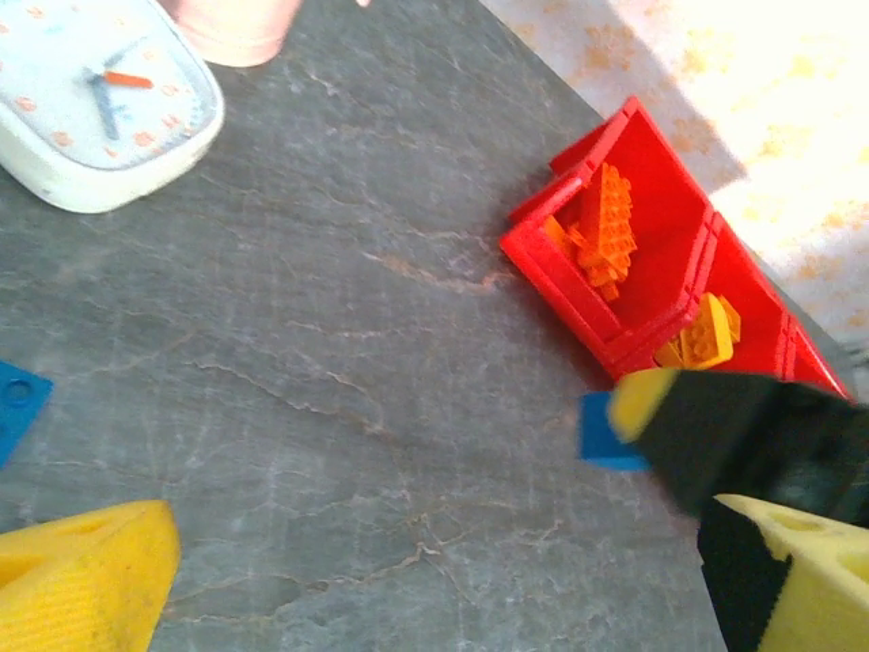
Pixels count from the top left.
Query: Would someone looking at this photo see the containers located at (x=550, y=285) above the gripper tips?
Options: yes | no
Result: yes
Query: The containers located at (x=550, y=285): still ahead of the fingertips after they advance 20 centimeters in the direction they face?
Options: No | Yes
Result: Yes
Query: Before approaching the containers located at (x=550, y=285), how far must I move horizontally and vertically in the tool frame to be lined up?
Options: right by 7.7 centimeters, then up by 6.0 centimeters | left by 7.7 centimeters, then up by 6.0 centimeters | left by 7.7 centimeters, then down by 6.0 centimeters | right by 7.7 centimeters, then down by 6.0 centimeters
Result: right by 7.7 centimeters, then down by 6.0 centimeters
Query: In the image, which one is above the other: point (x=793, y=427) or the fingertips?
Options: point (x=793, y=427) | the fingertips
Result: point (x=793, y=427)
